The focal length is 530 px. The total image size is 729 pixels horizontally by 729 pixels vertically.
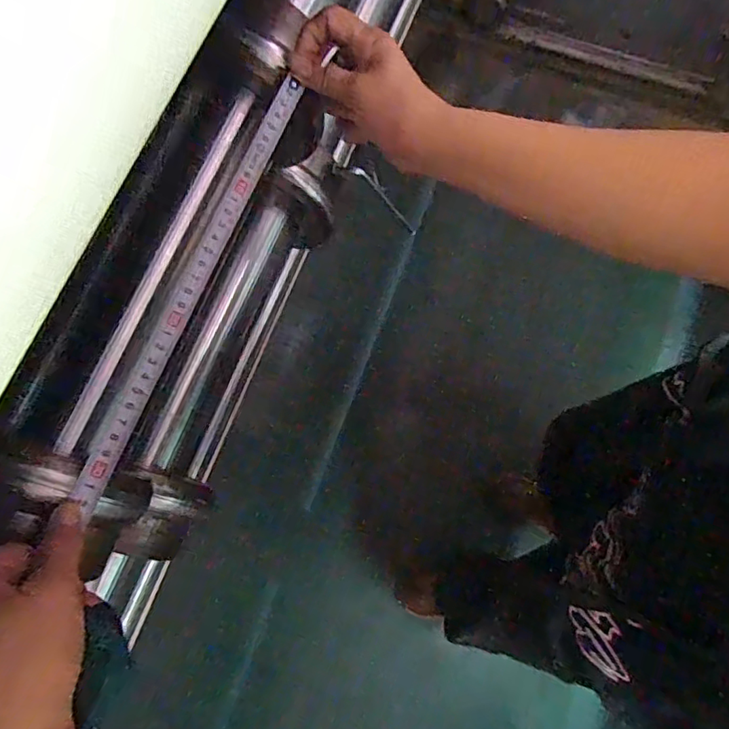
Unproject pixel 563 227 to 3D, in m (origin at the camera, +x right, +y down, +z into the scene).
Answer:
(0.136, -0.094, 0.363)

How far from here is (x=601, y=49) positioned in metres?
1.389

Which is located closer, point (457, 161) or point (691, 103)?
point (457, 161)

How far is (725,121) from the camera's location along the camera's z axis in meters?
1.352

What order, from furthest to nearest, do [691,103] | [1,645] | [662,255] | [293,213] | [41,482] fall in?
[691,103], [293,213], [662,255], [41,482], [1,645]

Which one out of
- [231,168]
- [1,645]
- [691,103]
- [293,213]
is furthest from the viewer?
[691,103]

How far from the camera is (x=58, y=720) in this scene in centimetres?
22.5

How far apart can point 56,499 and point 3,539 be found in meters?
0.030

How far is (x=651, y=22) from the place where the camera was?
56.27 inches

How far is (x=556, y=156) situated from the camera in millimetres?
347

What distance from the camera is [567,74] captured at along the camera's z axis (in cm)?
141.5

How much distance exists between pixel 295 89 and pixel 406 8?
0.719 m

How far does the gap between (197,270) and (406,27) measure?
0.865 meters

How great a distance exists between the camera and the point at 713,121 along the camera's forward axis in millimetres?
1360

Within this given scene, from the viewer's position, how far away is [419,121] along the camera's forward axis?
365 millimetres

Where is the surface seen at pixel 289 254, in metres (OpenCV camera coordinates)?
(-0.078, -0.114, 0.558)

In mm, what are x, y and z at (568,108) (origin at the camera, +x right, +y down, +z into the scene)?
(567, -710, 1482)

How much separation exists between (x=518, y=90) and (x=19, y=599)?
1624mm

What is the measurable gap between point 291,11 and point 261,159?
12.2cm

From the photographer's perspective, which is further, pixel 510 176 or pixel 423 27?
pixel 423 27

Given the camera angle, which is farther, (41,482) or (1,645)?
(41,482)

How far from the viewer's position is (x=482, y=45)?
141.4cm

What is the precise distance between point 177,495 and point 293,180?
0.312m
